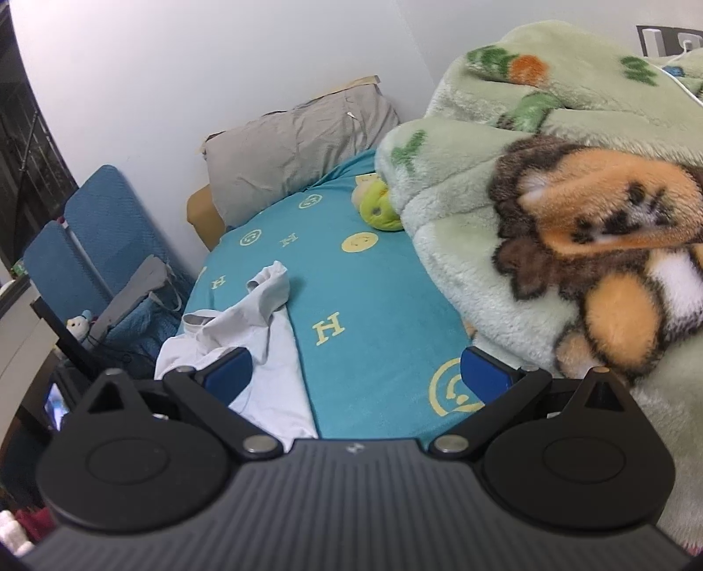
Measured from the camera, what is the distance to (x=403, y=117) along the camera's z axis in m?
1.20

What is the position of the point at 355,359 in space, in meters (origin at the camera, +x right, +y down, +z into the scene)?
(-0.001, 0.101, 0.377)

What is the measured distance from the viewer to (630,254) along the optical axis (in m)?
0.12

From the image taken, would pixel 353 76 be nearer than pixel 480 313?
No

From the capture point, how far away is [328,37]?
39.54 inches

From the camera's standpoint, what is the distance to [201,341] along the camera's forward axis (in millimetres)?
494

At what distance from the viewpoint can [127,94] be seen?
2.990ft

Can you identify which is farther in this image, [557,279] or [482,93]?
[482,93]

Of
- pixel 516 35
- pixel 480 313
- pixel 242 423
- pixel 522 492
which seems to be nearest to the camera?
pixel 522 492

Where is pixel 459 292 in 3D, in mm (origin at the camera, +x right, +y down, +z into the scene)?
(71, 14, 217)

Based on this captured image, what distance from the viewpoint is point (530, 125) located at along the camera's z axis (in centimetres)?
18.8

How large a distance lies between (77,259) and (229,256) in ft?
3.07

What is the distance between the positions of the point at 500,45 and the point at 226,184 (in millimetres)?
973

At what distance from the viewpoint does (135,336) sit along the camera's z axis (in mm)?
898

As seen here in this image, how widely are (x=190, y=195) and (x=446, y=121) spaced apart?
120.3 cm

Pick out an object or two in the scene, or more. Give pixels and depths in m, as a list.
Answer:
- grey pillow (299,144): 0.975 m
- green plush toy (380,211): 0.592 m
- thick green lion blanket (549,197): 0.158 m
- sheet (373,308): 0.442 m

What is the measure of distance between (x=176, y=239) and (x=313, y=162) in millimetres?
706

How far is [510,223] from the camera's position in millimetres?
191
